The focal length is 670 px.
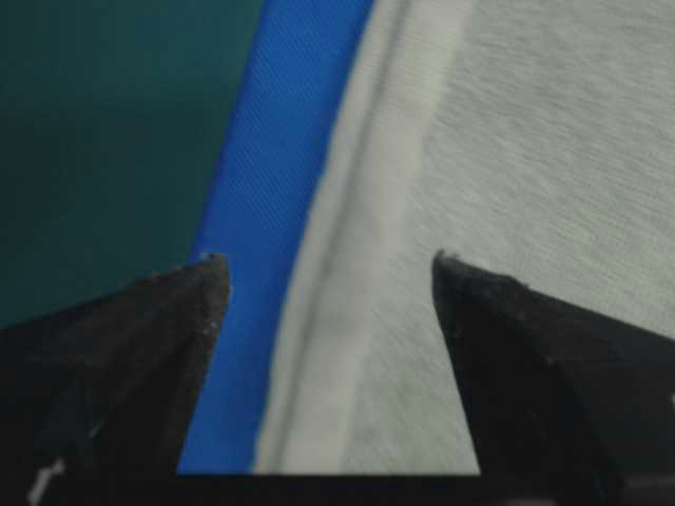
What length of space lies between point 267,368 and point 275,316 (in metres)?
0.017

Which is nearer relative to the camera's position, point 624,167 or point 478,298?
point 478,298

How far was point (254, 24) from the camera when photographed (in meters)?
0.193

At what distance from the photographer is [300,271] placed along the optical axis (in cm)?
20.6

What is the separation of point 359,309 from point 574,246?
0.065 meters

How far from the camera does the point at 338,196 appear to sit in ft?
0.655

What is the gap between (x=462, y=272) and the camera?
144mm

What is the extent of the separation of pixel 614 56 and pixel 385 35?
0.203 ft

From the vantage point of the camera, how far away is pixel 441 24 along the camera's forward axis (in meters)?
0.186

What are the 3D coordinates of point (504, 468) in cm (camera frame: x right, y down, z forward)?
(3.2, 4.0, 12.1)

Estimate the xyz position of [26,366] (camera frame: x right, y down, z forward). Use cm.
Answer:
(-4.1, 1.6, 9.2)

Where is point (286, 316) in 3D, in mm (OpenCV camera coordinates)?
(-12, 21, 209)

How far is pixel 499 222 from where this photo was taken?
0.193 m

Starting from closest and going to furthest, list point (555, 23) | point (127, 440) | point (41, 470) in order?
point (41, 470)
point (127, 440)
point (555, 23)

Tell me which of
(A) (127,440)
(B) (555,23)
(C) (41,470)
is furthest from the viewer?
(B) (555,23)

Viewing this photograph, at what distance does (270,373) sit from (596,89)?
127 millimetres

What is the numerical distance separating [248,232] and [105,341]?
10.7 cm

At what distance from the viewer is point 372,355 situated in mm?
207

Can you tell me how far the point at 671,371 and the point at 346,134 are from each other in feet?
0.406

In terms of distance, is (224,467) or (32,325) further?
(224,467)

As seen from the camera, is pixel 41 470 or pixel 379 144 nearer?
pixel 41 470

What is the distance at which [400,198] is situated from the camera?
0.197 meters

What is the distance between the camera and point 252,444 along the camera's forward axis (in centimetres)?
21.9
